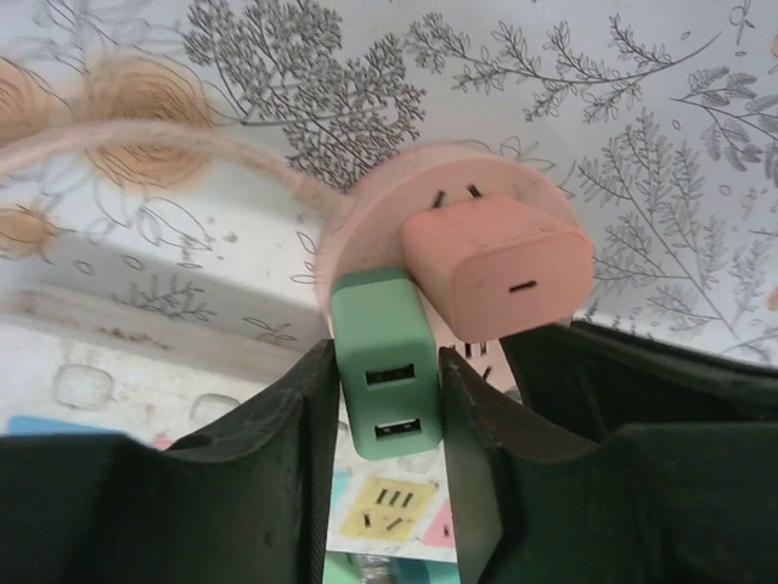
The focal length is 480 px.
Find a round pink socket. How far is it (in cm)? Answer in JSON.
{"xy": [404, 185], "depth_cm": 15.2}
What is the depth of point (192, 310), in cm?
17.9
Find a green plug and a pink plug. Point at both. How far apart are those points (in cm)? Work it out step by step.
Green plug: pixel (384, 340), depth: about 12.1 cm
Pink plug: pixel (503, 270), depth: about 12.3 cm
Offset in the image plane: about 3.5 cm
Depth offset = 12.3 - 12.1 = 0.2 cm
Total distance = sqrt(offset in the image plane^2 + depth offset^2) = sqrt(3.5^2 + 0.2^2) = 3.5 cm
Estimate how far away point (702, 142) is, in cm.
20.8
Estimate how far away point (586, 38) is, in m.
0.18
